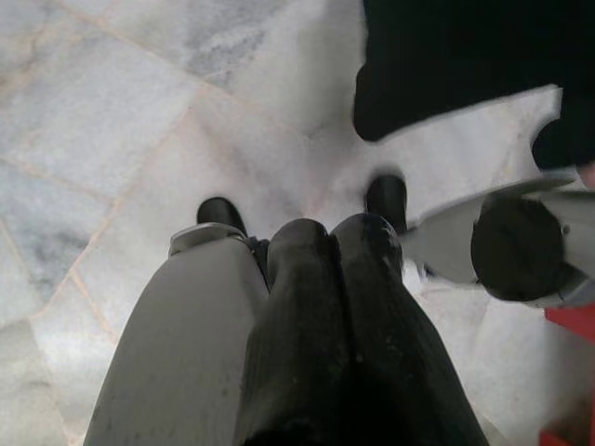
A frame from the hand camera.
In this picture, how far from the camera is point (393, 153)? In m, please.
~0.627 m
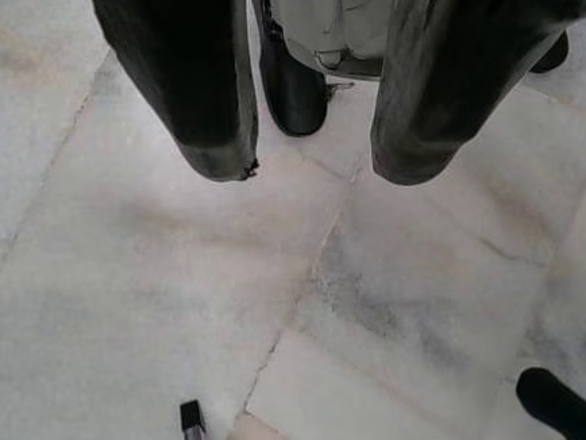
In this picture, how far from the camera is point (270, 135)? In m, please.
~0.647 m
